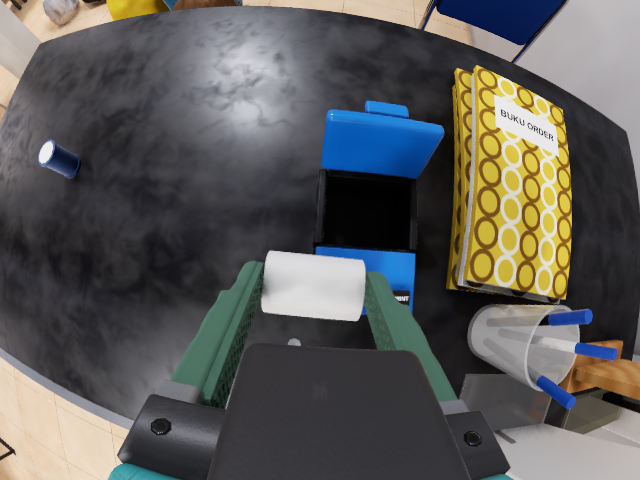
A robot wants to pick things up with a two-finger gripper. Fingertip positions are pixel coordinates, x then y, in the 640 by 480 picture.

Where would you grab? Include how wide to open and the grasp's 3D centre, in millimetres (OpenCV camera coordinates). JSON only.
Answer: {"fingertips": [[53, 180], [71, 141]], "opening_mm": 52, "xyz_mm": [-307, -94, 246]}

